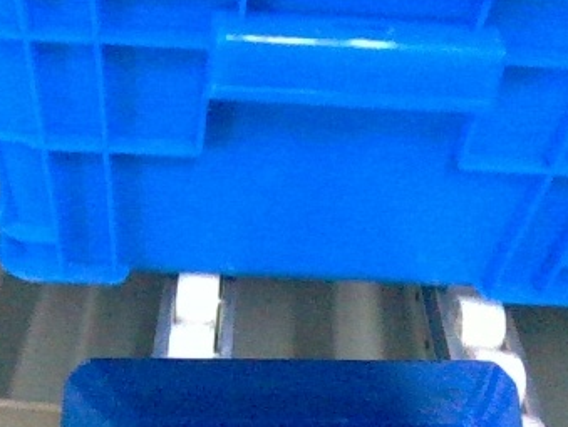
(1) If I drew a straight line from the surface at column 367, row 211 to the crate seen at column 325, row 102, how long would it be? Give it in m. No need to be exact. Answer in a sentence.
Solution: The distance from the surface at column 367, row 211 to the crate seen at column 325, row 102 is 0.07 metres.
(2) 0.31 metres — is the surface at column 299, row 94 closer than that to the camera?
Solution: yes
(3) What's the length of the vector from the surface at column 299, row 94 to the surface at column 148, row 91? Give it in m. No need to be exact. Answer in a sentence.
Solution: The straight-line distance between the surface at column 299, row 94 and the surface at column 148, row 91 is 0.06 metres.
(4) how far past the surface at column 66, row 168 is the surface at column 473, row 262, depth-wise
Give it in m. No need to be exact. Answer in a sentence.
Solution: The distance from the camera to the surface at column 473, row 262 exceeds that to the surface at column 66, row 168 by 0.05 metres.
